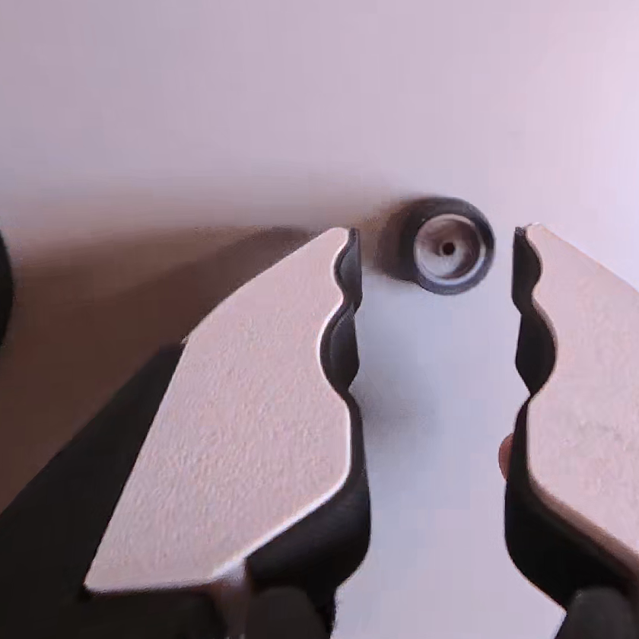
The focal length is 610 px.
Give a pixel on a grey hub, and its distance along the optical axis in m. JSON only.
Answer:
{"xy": [448, 247], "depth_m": 0.151}

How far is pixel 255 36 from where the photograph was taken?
0.148 m

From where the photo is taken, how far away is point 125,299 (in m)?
0.172

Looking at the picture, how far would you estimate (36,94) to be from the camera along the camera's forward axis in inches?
6.24

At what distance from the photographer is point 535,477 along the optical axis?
0.231ft

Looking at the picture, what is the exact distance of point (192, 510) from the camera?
75 millimetres

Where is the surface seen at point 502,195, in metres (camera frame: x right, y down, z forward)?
(0.049, -0.033, 0.152)

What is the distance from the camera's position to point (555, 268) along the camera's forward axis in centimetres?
10.4

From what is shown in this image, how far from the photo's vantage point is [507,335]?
163mm

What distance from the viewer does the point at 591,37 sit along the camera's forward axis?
137 millimetres

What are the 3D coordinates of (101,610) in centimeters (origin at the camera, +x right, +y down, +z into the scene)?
(-2.0, 2.8, 6.8)
